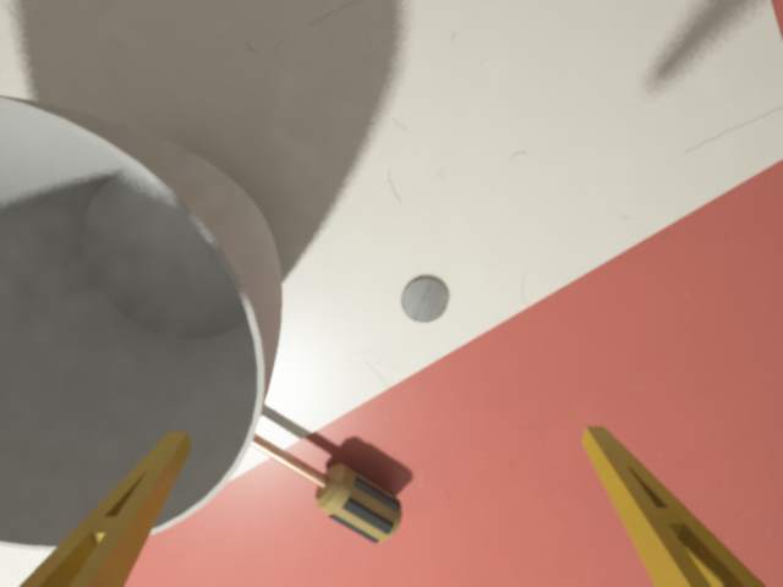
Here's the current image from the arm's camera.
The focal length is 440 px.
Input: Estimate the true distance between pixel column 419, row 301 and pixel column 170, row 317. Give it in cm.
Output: 11
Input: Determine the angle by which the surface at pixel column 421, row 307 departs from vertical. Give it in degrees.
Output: 90
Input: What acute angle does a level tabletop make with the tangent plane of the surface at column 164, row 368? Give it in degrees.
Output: 76
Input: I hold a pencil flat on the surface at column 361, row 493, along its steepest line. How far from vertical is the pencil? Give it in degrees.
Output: 38
